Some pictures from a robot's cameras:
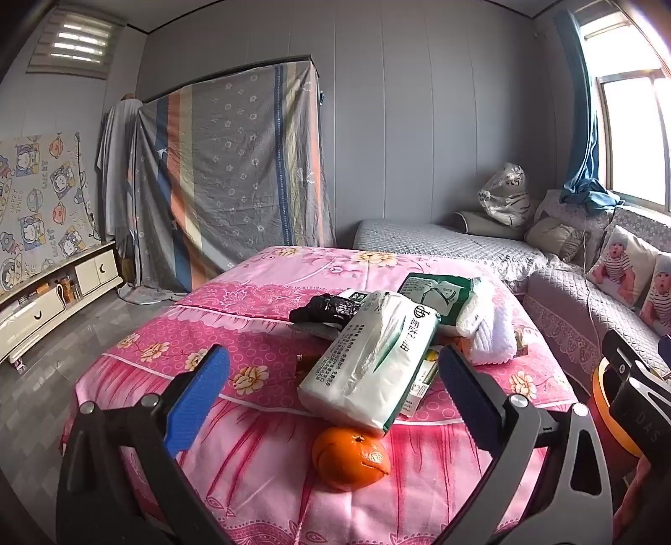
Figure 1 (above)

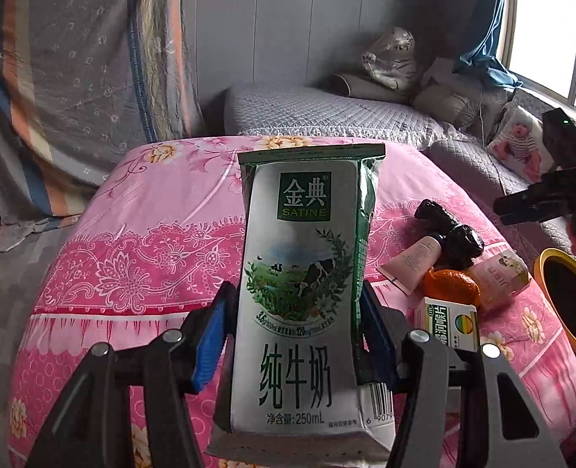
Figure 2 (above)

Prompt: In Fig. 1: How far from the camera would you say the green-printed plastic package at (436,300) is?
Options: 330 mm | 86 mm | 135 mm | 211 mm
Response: 330 mm

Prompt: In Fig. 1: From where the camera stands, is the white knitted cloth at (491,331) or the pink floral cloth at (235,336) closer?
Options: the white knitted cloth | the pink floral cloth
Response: the white knitted cloth

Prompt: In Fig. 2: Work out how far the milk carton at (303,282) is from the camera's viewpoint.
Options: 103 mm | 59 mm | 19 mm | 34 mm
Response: 103 mm

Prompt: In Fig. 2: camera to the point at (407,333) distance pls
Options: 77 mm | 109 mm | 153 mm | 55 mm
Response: 77 mm

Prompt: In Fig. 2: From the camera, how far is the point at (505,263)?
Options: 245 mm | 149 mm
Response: 245 mm

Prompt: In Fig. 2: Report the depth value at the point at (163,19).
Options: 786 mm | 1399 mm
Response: 786 mm

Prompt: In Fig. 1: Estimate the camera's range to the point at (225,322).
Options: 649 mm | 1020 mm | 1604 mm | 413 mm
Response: 413 mm

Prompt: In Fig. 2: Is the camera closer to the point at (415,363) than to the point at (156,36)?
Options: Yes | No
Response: Yes

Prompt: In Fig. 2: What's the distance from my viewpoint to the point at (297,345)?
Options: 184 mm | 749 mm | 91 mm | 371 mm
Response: 91 mm

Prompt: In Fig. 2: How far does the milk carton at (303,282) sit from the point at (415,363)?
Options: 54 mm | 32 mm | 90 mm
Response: 54 mm

